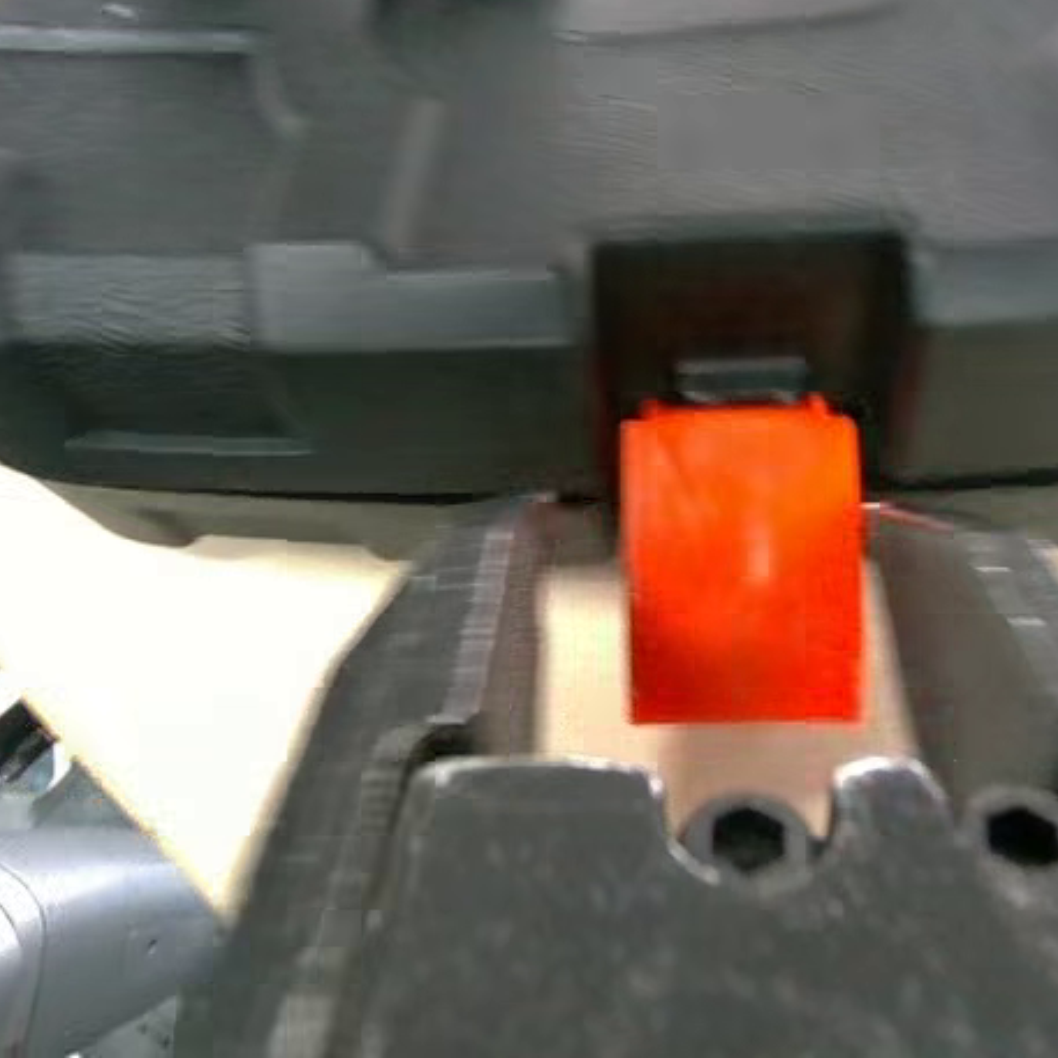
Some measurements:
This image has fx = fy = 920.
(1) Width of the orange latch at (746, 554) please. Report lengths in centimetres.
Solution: Approximately 2.7 cm.
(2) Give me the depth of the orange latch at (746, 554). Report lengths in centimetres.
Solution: Approximately 10.5 cm.
